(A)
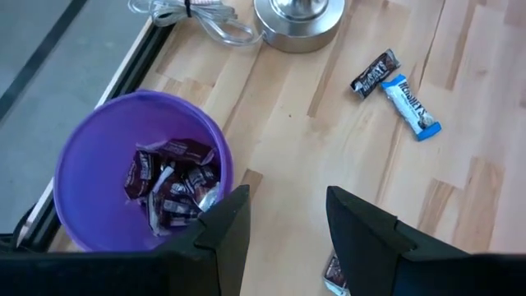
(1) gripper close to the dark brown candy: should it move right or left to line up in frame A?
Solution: right
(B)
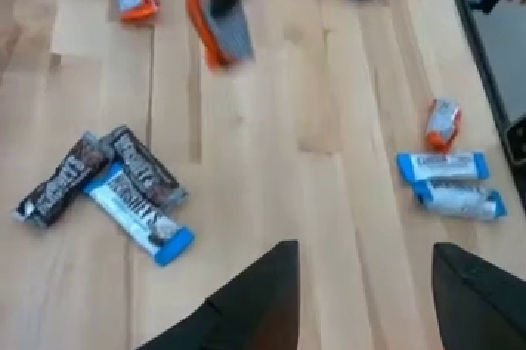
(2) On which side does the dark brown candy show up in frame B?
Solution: left
